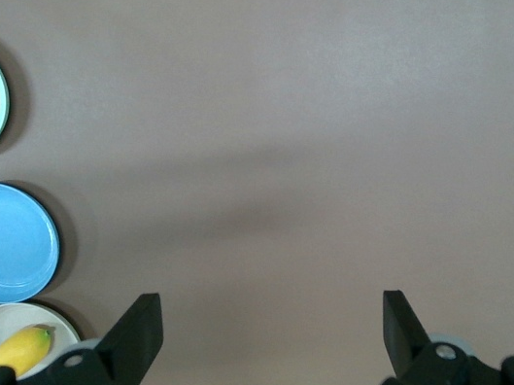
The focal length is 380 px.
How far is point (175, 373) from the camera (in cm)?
62.6
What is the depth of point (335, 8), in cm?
52.8
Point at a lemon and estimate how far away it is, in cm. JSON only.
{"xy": [25, 348], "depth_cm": 56.1}
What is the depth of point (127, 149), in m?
0.573
